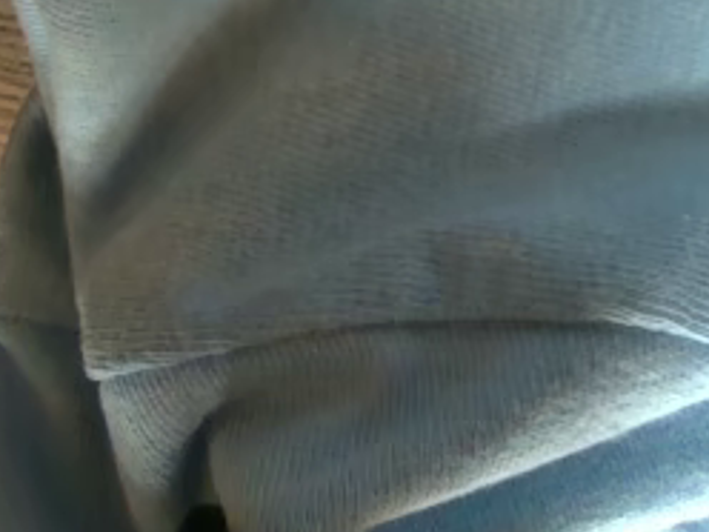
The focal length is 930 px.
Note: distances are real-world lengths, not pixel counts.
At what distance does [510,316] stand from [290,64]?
38mm

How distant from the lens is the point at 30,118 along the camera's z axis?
11.6cm

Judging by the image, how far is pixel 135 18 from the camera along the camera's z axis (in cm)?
9.9

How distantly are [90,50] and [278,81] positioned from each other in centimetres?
2.2

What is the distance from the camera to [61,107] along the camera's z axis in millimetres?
105

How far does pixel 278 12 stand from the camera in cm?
9.8

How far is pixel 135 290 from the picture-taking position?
10.7cm

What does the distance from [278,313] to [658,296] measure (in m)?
0.042

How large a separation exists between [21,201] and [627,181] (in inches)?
3.02

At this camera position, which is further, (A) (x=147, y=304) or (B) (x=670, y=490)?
(B) (x=670, y=490)

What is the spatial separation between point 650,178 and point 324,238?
1.45 inches

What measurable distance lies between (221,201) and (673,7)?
0.171ft

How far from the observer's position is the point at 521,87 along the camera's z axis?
102 millimetres

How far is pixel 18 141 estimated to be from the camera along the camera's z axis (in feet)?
0.388

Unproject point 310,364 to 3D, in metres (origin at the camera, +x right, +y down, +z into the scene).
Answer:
(-0.005, 0.011, 0.108)

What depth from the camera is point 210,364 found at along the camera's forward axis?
10.7 cm

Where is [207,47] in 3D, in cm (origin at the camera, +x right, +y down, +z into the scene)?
(-1.6, -2.4, 10.0)

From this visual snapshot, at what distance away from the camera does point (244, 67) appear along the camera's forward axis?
101mm

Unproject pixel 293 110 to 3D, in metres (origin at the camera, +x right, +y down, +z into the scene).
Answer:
(-0.007, -0.017, 0.102)
